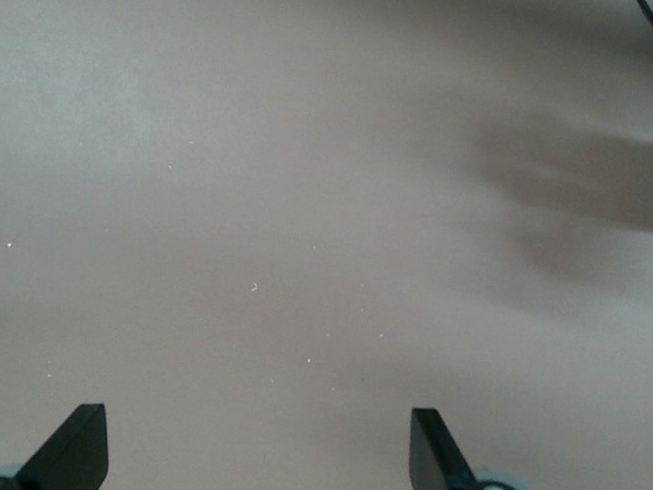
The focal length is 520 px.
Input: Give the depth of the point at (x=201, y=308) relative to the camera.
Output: around 0.558 meters
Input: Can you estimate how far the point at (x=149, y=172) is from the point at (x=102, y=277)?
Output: around 0.125 meters
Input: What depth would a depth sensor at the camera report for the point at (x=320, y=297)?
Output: around 0.568 meters
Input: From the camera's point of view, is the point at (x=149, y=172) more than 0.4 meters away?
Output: yep
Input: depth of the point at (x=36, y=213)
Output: around 0.538 meters
